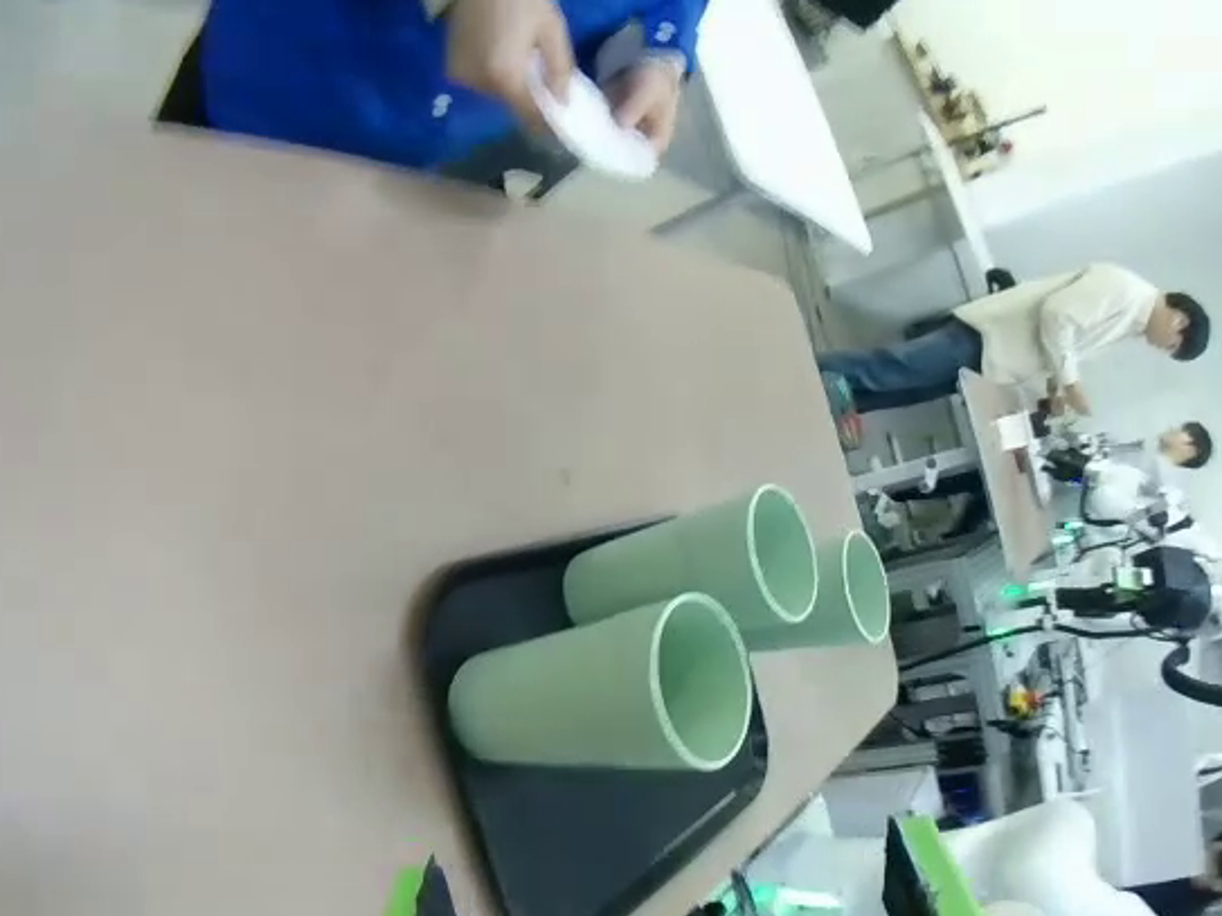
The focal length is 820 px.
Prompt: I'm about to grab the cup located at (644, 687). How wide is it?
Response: 7.5 cm

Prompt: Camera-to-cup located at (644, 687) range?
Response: 36.6 cm

